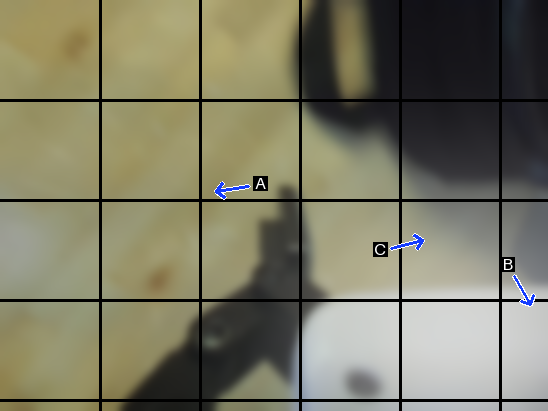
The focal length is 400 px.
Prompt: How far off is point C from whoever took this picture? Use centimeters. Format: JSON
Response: {"estimate_cm": 33.2}

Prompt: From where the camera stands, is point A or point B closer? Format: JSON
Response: {"estimate": "point B"}

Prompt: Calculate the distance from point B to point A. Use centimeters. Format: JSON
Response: {"estimate_cm": 21.9}

